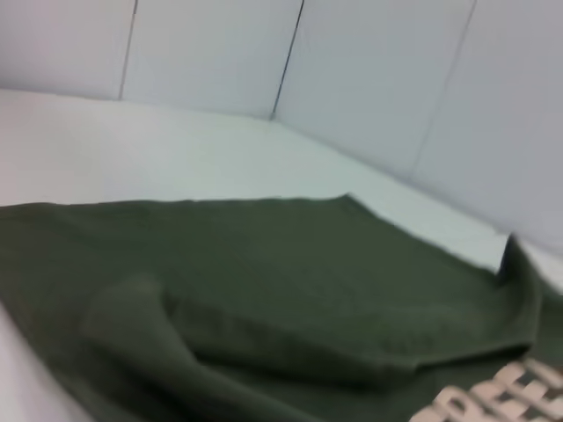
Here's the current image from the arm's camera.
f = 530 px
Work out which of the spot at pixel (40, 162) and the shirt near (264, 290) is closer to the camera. The shirt near (264, 290).
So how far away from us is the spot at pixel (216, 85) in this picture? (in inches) Approx. 44.1 in.
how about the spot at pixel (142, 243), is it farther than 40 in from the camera No.
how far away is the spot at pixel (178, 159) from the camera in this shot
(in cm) Approx. 73.9 cm.
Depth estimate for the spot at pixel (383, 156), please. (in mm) Approx. 1069 mm.
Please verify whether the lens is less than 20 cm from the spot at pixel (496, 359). No.
